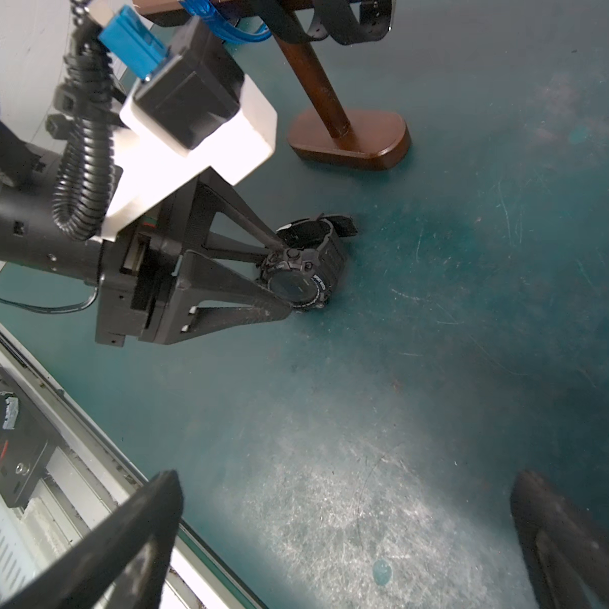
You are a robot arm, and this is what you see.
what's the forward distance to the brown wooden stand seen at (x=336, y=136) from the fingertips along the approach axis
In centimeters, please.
Something like 26.7 centimeters.
